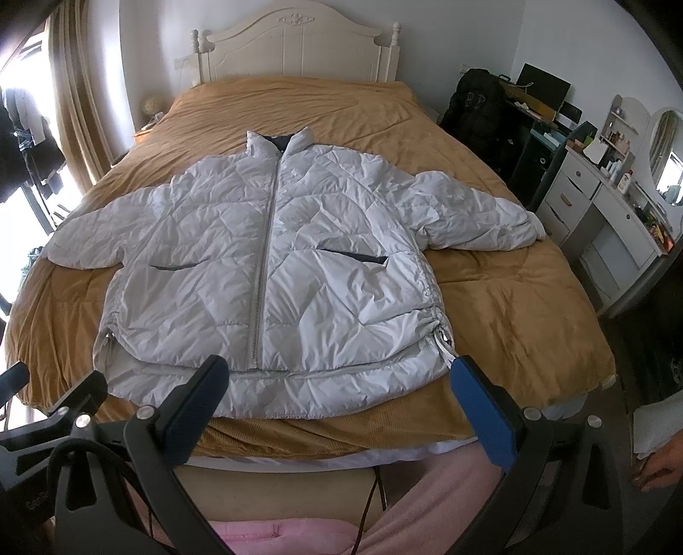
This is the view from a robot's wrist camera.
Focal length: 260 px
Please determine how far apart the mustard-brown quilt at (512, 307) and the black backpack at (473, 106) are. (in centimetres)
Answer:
Roughly 158.5 cm in a straight line.
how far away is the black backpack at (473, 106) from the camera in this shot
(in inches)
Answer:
The black backpack at (473, 106) sits about 49.2 in away.
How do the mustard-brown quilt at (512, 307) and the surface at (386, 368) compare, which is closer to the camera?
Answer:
It's the surface at (386, 368).
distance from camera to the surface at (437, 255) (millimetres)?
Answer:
It's roughly 459 mm from the lens.
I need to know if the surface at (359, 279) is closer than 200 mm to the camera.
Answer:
No
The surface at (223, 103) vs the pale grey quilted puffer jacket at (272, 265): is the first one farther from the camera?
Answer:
Yes
